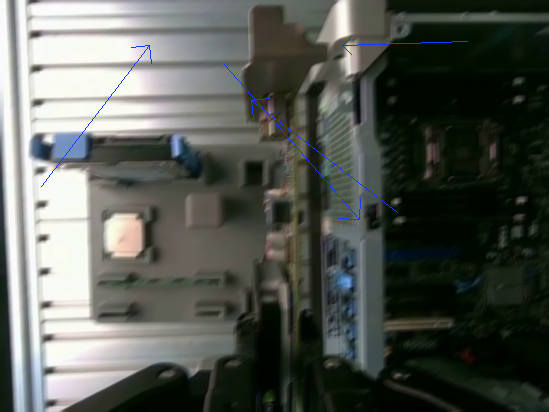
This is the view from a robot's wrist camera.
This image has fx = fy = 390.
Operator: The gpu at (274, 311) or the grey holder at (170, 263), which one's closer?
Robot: gpu
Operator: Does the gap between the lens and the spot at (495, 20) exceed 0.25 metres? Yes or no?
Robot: yes
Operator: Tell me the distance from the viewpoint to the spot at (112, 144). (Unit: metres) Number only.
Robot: 0.303
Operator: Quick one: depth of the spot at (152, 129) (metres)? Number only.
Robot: 0.459
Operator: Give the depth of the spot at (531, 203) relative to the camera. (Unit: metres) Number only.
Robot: 0.471
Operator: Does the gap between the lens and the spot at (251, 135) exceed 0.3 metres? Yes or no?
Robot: yes
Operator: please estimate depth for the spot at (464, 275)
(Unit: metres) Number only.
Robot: 0.465
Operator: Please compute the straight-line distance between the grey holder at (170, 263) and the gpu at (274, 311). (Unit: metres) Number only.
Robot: 0.344
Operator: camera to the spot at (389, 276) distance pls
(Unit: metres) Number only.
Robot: 0.459
